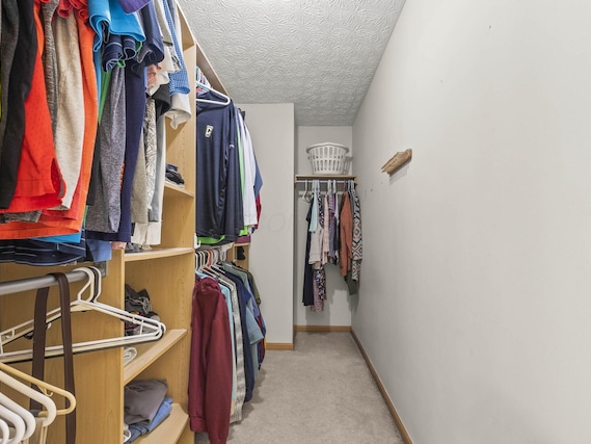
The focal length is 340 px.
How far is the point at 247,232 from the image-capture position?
7.40ft

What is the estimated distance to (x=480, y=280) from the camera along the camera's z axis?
3.61 ft

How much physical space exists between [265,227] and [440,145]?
88.2 inches

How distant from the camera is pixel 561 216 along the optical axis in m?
0.76

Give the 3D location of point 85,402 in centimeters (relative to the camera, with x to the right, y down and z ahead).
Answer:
(-65, 56, 105)

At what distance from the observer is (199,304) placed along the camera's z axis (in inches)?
69.2

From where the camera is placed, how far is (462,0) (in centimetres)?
123

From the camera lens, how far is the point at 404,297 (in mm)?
1926

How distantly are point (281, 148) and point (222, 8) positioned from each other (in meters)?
1.53

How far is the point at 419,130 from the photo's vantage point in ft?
5.63

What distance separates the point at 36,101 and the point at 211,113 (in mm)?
1423

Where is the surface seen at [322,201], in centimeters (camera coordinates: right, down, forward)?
(29, -22, 362)

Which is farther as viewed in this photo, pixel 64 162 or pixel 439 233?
pixel 439 233

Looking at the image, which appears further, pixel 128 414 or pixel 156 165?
pixel 128 414

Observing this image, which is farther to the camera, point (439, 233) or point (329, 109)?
point (329, 109)

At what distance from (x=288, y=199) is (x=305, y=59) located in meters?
1.32

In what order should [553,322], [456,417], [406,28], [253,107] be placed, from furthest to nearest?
[253,107], [406,28], [456,417], [553,322]

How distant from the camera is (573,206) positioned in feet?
2.37

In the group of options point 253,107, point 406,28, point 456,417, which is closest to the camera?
point 456,417

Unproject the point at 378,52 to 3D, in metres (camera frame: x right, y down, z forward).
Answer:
(0.60, -1.21, 2.44)

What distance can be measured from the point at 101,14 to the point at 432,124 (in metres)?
1.31

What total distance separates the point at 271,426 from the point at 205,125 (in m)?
1.80

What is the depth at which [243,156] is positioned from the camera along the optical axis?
2.11m
